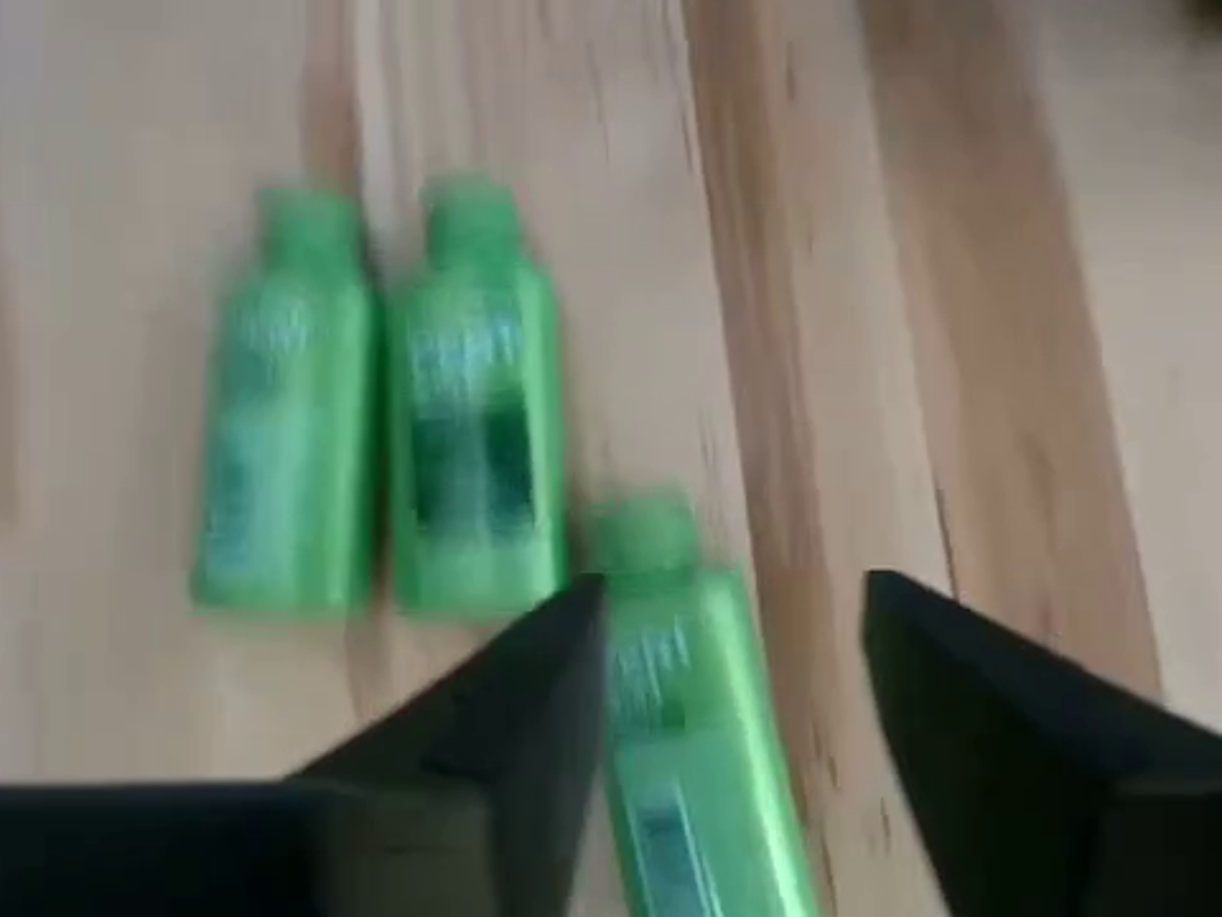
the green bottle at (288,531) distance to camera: 17.6 centimeters
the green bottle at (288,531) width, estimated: 3.4 centimeters
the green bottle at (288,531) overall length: 9.6 centimeters
